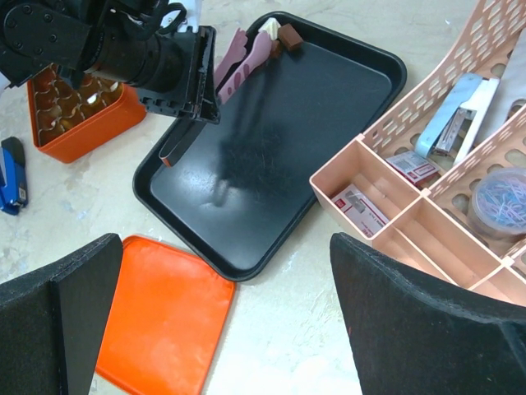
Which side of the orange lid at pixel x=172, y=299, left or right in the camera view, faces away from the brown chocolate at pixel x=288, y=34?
left
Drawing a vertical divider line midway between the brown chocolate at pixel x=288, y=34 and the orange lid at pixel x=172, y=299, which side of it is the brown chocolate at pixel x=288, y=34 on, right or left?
right
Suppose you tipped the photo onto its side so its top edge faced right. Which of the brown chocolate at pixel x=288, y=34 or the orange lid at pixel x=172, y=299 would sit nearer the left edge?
the orange lid
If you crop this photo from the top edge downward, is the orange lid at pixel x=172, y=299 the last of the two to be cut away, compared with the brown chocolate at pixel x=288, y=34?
yes
